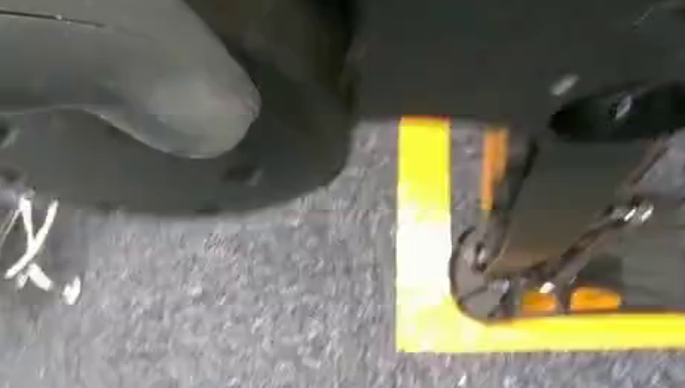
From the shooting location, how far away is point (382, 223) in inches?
29.82

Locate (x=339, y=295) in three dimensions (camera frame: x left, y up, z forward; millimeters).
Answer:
(5, -120, 761)

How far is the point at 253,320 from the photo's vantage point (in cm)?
82.8

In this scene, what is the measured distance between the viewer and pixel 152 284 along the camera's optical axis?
0.968 m

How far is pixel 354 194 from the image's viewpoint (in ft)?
2.598

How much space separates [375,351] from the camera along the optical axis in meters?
0.714

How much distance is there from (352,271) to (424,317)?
110 mm

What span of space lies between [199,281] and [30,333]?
44.5 cm

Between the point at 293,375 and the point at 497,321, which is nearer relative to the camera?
the point at 497,321

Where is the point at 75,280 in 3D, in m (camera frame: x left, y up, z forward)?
(0.477, -0.152, 1.088)

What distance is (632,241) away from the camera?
0.581 meters

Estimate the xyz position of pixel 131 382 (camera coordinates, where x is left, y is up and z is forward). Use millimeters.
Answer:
(325, -291, 937)

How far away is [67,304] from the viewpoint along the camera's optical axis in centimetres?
108.0

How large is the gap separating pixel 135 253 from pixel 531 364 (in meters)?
0.650

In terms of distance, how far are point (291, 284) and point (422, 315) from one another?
187 millimetres

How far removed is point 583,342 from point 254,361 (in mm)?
397

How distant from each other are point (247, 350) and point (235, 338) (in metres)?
0.028

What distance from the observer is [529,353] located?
24.39 inches

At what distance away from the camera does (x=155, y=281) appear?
96.3 cm

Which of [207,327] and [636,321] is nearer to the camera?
[636,321]
